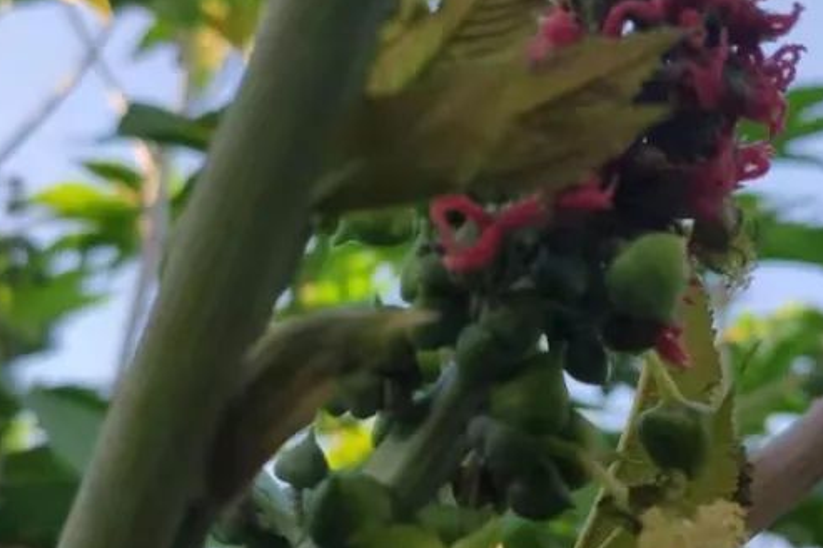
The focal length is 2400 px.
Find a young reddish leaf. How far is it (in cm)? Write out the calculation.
Location: (496, 122)
Edge pixels: (326, 177), (670, 47)
Apparent size = sqrt((670 - 326)**2 + (177 - 47)**2) = 368 px
Physical size ~ 3.8 cm
Depth = focal length * physical size / apparent size = 2400 * 3.8 / 368 = 24.8 cm
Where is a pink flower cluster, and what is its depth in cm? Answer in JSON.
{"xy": [691, 81], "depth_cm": 29.6}
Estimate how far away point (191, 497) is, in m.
0.257
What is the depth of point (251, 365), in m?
0.254
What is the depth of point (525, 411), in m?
0.285
